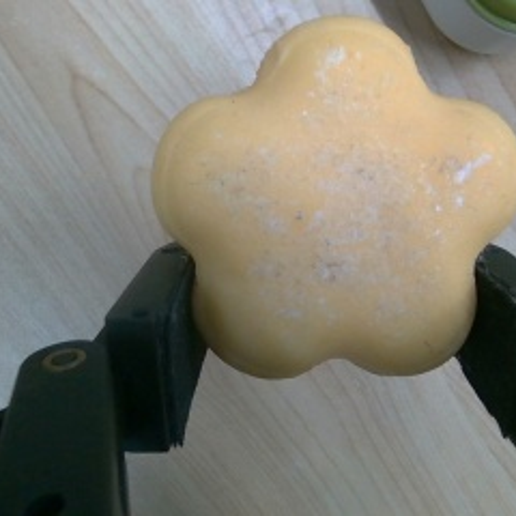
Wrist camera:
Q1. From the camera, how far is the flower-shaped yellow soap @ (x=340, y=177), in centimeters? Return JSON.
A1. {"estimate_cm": 6.2}

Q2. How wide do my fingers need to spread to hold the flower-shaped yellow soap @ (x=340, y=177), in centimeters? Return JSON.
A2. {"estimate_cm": 5.3}

